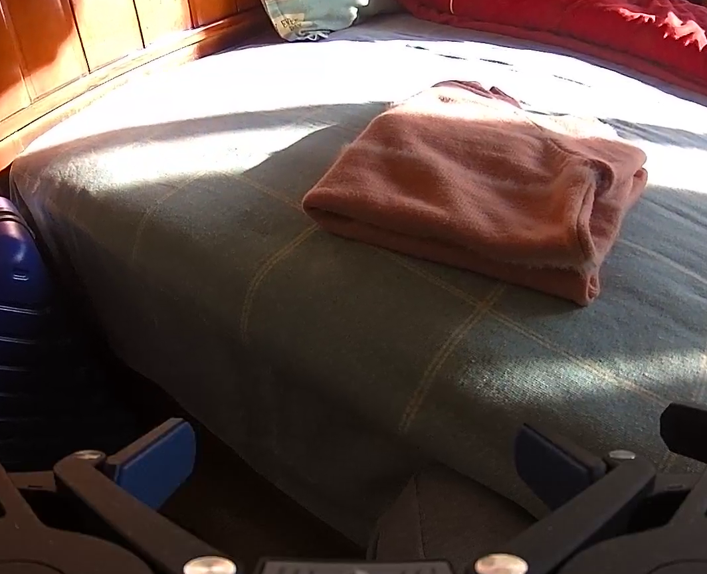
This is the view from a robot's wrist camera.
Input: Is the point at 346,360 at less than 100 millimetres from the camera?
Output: No
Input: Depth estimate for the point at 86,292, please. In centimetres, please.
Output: Roughly 57.5 centimetres.
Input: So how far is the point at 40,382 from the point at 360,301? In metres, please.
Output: 0.456 metres or so.
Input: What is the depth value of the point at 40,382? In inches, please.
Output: 20.9 inches or so.
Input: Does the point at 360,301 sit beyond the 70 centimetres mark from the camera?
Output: No
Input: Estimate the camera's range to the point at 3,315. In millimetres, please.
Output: It's 464 millimetres away.
